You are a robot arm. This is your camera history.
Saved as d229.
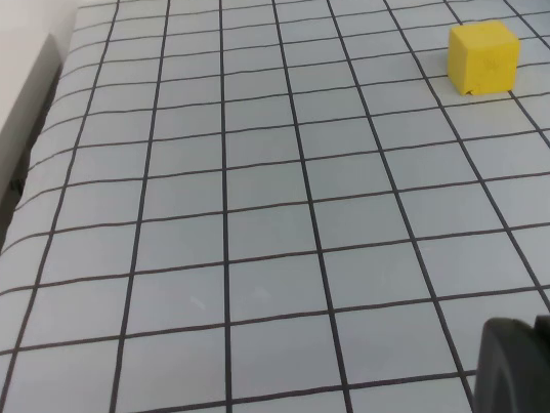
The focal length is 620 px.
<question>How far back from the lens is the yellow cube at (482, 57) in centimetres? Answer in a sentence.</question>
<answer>Along the camera's viewing axis, the yellow cube at (482, 57) is 41.0 centimeters out.</answer>
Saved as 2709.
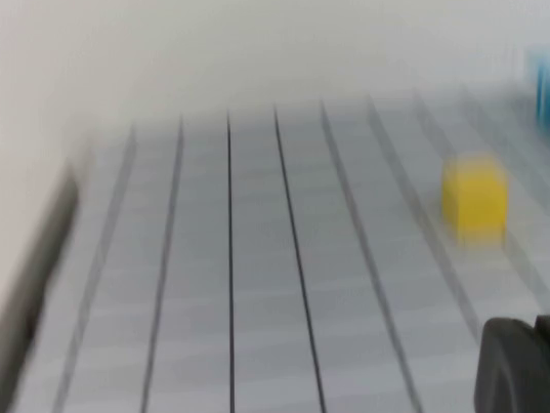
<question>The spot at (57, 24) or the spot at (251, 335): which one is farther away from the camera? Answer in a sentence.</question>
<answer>Of the spot at (57, 24) and the spot at (251, 335), the one sitting further away is the spot at (57, 24).</answer>
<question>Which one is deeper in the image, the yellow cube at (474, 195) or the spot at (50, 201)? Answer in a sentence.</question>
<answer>Checking the spot at (50, 201) against the yellow cube at (474, 195), the farther from the camera turns out to be the spot at (50, 201).</answer>
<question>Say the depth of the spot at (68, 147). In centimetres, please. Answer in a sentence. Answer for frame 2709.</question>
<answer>Along the camera's viewing axis, the spot at (68, 147) is 67.9 centimeters out.</answer>
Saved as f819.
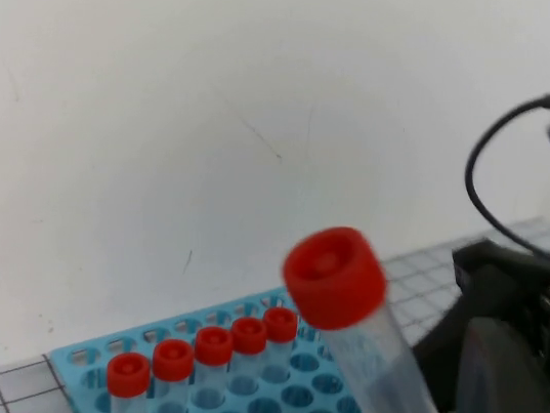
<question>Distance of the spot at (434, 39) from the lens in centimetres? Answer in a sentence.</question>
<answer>The range from the camera to the spot at (434, 39) is 74.8 centimeters.</answer>
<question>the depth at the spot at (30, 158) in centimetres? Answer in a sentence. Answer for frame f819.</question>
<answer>The distance between the lens and the spot at (30, 158) is 53.6 centimeters.</answer>
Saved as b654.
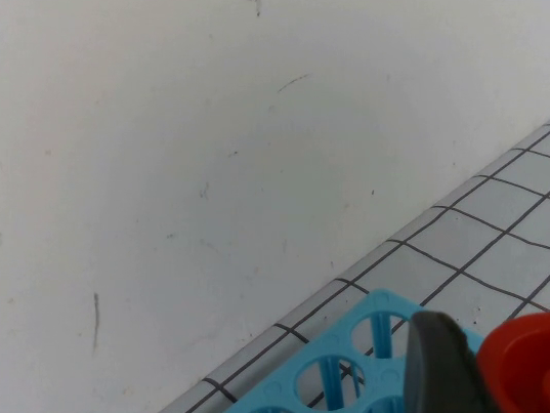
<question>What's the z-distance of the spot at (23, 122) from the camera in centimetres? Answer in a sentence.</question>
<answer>Relative to the camera, the spot at (23, 122) sits at a depth of 22.2 centimeters.</answer>
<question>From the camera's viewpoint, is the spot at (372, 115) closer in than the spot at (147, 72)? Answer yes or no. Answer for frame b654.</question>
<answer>No</answer>
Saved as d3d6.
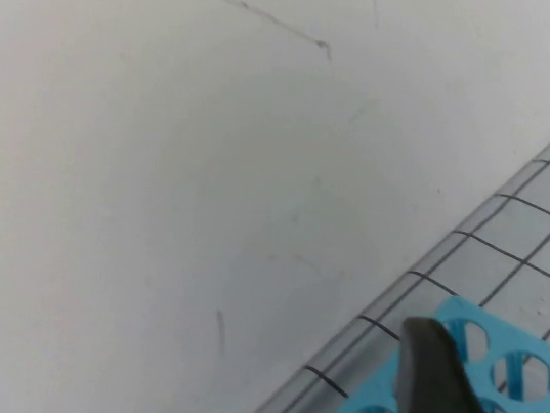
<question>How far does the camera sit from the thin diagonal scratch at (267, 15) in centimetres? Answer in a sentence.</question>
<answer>The thin diagonal scratch at (267, 15) appears at a camera distance of 27.5 centimeters.</answer>
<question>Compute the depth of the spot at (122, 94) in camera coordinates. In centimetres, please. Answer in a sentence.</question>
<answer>Relative to the camera, the spot at (122, 94) sits at a depth of 24.8 centimeters.</answer>
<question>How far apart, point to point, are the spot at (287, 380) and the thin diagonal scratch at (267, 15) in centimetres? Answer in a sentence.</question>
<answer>The 3D distance between the spot at (287, 380) and the thin diagonal scratch at (267, 15) comes to 21.4 centimeters.</answer>
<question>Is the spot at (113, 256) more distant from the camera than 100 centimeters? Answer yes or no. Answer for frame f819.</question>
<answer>No</answer>
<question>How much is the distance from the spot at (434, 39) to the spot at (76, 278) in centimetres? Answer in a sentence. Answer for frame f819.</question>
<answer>The vector from the spot at (434, 39) to the spot at (76, 278) has a length of 48.9 centimeters.</answer>
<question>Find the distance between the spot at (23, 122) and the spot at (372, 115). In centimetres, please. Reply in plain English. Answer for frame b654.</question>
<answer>Straight-line distance, the spot at (23, 122) to the spot at (372, 115): 19.0 centimeters.</answer>
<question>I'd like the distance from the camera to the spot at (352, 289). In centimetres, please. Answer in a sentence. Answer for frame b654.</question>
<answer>Seen from the camera, the spot at (352, 289) lies at a depth of 35.6 centimeters.</answer>
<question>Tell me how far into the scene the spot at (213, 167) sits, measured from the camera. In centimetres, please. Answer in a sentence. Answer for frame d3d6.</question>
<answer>Seen from the camera, the spot at (213, 167) lies at a depth of 28.8 centimeters.</answer>
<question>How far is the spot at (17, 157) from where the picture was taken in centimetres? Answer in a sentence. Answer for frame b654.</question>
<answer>Relative to the camera, the spot at (17, 157) sits at a depth of 22.5 centimeters.</answer>
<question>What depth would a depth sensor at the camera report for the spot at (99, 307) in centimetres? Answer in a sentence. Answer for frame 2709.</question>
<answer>Judging by eye, the spot at (99, 307) is 42.4 centimeters from the camera.</answer>
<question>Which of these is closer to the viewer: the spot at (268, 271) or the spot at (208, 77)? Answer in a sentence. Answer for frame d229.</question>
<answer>Comparing the spot at (268, 271) with the spot at (208, 77), the nearer to the camera is the spot at (268, 271).</answer>
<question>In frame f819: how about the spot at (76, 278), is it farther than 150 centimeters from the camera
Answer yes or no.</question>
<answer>No</answer>
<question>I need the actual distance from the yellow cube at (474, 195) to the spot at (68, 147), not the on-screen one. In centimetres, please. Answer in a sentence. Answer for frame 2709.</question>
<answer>The real-world distance between the yellow cube at (474, 195) and the spot at (68, 147) is approximately 43.9 centimeters.</answer>
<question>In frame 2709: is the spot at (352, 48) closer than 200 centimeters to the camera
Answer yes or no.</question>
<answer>Yes</answer>
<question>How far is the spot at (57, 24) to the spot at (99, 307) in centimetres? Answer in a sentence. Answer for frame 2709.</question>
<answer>The direct distance between the spot at (57, 24) and the spot at (99, 307) works out to 32.3 centimeters.</answer>
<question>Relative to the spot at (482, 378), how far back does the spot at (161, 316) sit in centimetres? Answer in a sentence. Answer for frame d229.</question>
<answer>How much farther the spot at (161, 316) is than the spot at (482, 378) from the camera: 19.1 centimeters.</answer>
